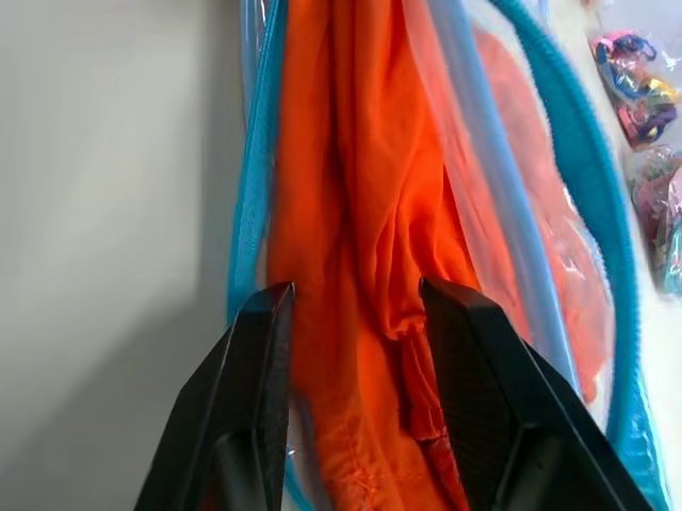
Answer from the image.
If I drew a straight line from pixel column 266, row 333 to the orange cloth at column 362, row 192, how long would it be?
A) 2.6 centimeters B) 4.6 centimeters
B

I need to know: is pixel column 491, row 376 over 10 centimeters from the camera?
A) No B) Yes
A

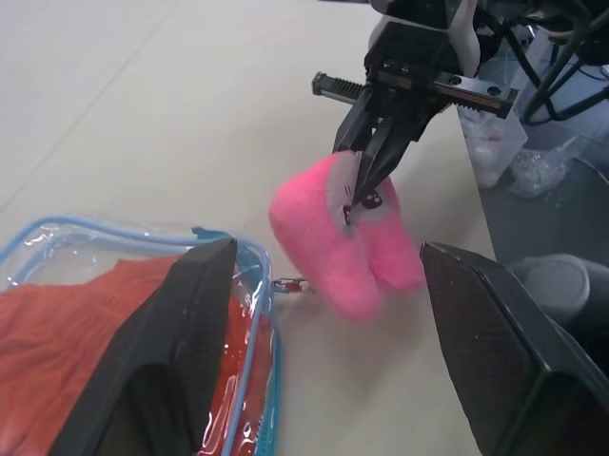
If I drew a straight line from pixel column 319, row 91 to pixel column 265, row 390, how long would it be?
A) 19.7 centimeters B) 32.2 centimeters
A

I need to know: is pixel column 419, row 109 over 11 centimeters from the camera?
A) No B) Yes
B

